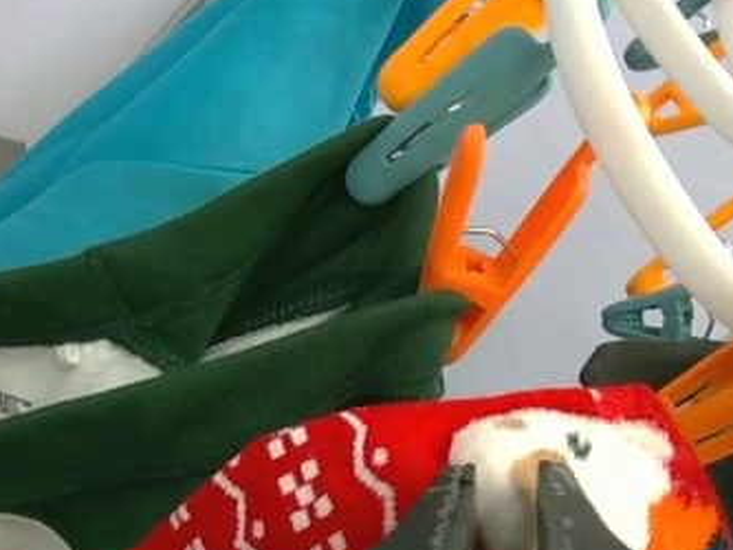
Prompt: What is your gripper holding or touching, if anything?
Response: The red patterned fabric item.

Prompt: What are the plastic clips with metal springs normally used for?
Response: They are normally used to hold laundry in place while it hangs to dry.

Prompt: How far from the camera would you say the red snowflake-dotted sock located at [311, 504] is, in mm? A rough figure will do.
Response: 145 mm

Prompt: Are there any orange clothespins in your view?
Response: Yes, there are.

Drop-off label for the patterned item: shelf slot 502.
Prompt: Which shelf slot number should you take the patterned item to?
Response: The patterned item should go to shelf slot 502.

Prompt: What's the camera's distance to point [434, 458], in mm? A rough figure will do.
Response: 143 mm

